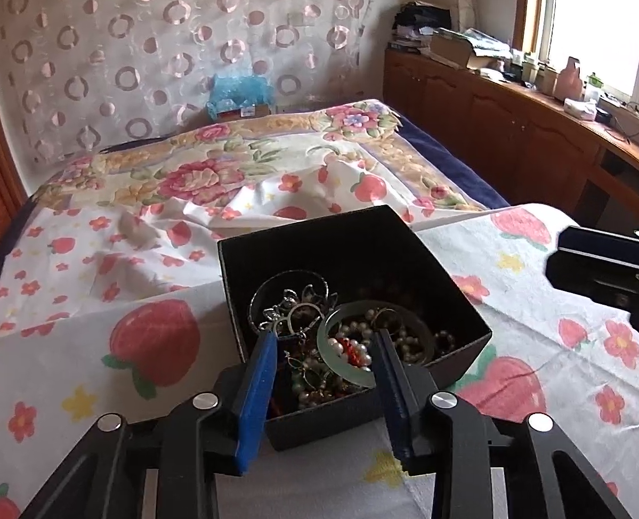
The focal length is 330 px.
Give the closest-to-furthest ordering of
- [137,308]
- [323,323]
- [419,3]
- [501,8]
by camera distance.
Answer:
1. [323,323]
2. [137,308]
3. [501,8]
4. [419,3]

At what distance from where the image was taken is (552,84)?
3.655 feet

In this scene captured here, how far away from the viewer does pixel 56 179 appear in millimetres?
887

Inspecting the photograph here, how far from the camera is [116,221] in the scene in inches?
30.43

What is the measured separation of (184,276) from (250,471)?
1.439ft

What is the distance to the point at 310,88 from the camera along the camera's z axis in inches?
72.12

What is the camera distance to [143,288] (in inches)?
19.02

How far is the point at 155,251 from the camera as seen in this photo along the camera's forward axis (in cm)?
58.7

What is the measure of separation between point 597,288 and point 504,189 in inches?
60.07

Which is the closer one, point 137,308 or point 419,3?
point 137,308

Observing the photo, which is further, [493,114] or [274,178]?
[493,114]

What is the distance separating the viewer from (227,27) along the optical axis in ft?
4.774

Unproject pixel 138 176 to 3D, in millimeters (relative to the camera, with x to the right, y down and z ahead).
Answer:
(-617, -282, 967)

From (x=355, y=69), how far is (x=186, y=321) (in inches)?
81.72

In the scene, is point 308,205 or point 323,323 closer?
point 323,323

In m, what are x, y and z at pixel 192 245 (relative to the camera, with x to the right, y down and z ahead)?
(-0.285, -0.030, 0.699)

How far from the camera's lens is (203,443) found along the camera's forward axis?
0.064 meters

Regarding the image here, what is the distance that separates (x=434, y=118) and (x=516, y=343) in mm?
1767

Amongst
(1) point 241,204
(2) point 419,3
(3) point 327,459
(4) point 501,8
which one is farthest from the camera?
(2) point 419,3

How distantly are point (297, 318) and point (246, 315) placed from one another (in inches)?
1.39

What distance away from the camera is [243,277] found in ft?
0.738

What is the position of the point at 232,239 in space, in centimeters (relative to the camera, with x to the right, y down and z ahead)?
(-5.7, -1.3, 21.0)

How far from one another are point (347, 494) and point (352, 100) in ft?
7.118
